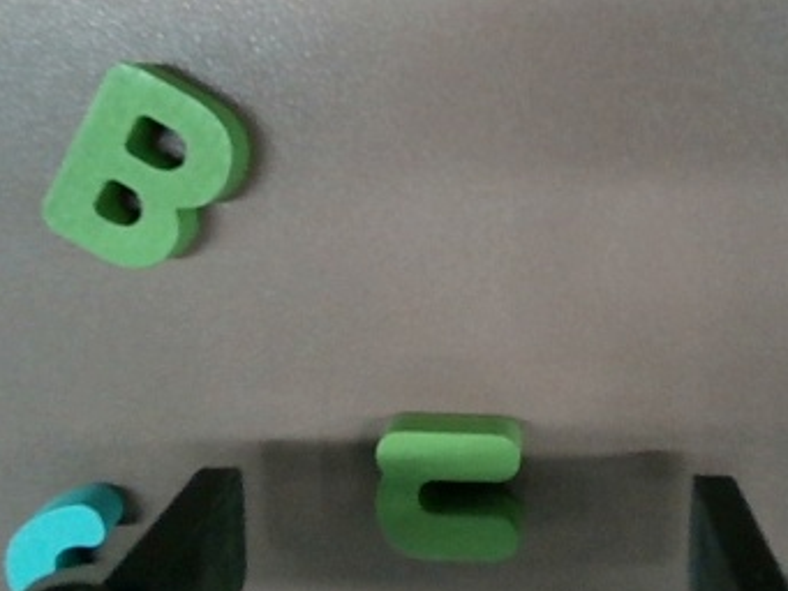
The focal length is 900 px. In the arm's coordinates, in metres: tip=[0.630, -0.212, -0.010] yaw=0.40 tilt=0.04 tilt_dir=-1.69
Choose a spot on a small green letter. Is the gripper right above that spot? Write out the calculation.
Small green letter: at (128, 197)
Going straight down, the gripper lands at: (466, 528)
Offset right in the image ~ -0.055 m
Offset up in the image ~ 0.063 m
Image right, in the arm's axes = (cos(yaw), sin(yaw)) = (cos(0.40), sin(0.40)) = (0.921, 0.389)
Image up, in the arm's axes = (-sin(yaw), cos(yaw)) = (-0.389, 0.921)
Move = offset right * image right + offset up * image up = -0.055 * (0.921, 0.389) + 0.063 * (-0.389, 0.921) = (-0.075, 0.037) m
New position = tip + move = (0.630, -0.212) + (-0.075, 0.037) = (0.555, -0.175) m
Distance to move = sqrt((-0.075)**2 + 0.037**2) = 0.084 m
Lined up (within 0.02 m)? 0.084 >= 0.02, so no
